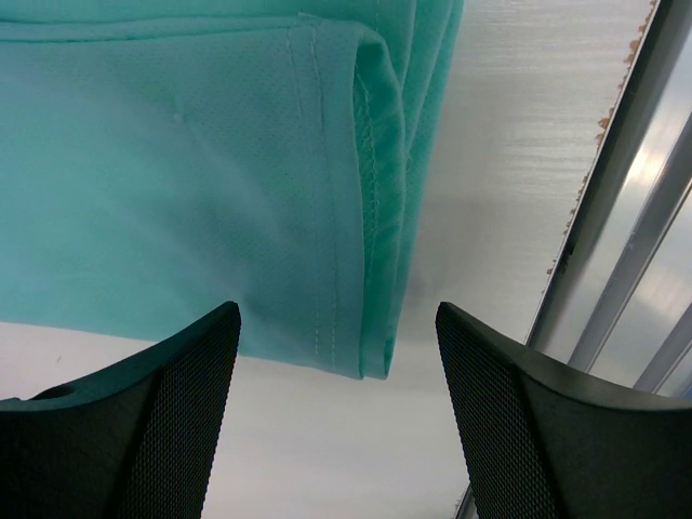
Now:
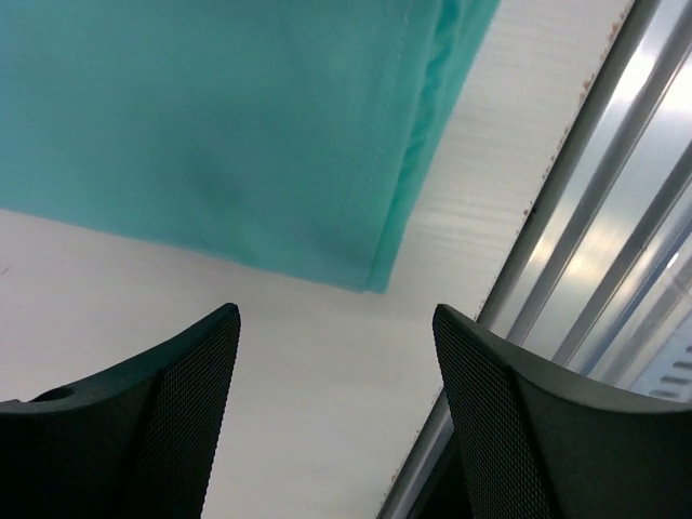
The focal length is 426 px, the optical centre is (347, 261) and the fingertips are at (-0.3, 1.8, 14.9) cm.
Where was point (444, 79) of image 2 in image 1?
[402, 157]
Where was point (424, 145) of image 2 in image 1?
[397, 230]
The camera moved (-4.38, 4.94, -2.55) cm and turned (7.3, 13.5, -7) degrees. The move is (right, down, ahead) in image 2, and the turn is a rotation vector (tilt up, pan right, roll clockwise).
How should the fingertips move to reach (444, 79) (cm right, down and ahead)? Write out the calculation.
Match in image 1: (402, 157)
Lens distortion: small
With the camera's turn undone = (402, 157) rotated by (-7.3, -13.5, 7) degrees = (310, 215)
Shift in y = 215 − 79 = 136 px
Pixels from centre = 215 − 261 = -46 px
Depth = (focal length × move down − pixels from centre × move ahead) ÷ shift = (426 × 4.94 − (-46) × (-2.55)) ÷ 136 = (2104.44 − 117.3) ÷ 136 = 1987.14 ÷ 136 = 14.6 cm
Right of the camera = (x − centre x) × depth ÷ focal length = (444 − 347) × 14.6 ÷ 426 = 3.3 cm
Down from the camera = (y − centre y) × depth ÷ focal length = (79 − 261) × 14.6 ÷ 426 = -6.2 cm
From the fingertips = (right, down, depth) − fingertips = (3.3, -6.2, 14.6) − (-0.3, 1.8, 14.9) = (3.6, -8.0, -0.3) cm
Is that point where the fingertips would close? no
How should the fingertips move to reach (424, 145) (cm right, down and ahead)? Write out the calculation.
Match in image 1: (397, 230)
Lens distortion: small
With the camera's turn undone = (397, 230) rotated by (-7.3, -13.5, 7) degrees = (296, 285)
Shift in y = 285 − 145 = 140 px
Pixels from centre = 285 − 261 = 24 px
Depth = (focal length × move down − pixels from centre × move ahead) ÷ shift = (426 × 4.94 − 24 × (-2.55)) ÷ 140 = (2104.44 − (-61.2)) ÷ 140 = 2165.64 ÷ 140 = 15.5 cm
Right of the camera = (x − centre x) × depth ÷ focal length = (424 − 347) × 15.5 ÷ 426 = 2.8 cm
Down from the camera = (y − centre y) × depth ÷ focal length = (145 − 261) × 15.5 ÷ 426 = -4.2 cm
From the fingertips = (right, down, depth) − fingertips = (2.8, -4.2, 15.5) − (-0.3, 1.8, 14.9) = (3.1, -6.0, 0.6) cm
Is that point where the fingertips would close? no
